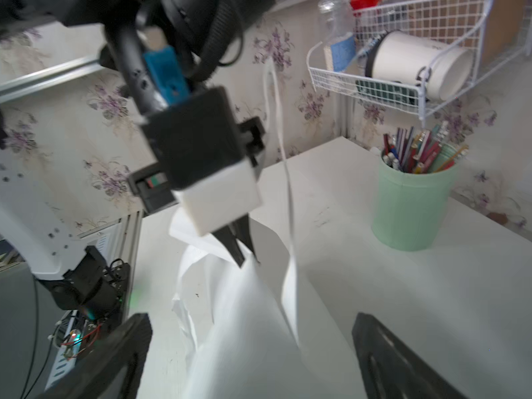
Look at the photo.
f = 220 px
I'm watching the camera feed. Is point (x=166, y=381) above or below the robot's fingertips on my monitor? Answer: below
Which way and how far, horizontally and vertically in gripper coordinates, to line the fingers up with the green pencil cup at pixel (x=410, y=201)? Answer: 249 mm right, then 71 mm down
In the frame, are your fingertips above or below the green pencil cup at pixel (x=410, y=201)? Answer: below
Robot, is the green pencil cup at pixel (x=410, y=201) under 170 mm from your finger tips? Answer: no
